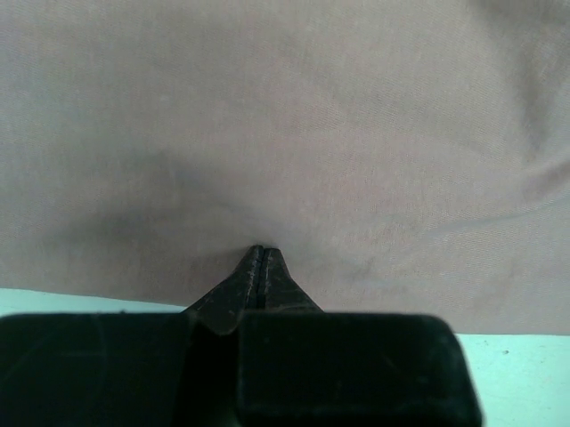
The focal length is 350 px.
Compute the depth of point (549, 282) in camera coordinates.
About 17 cm.
From the camera, how far is point (101, 16)?
About 11 cm.
Guess how far point (91, 143) is from the lens.
About 12 cm.
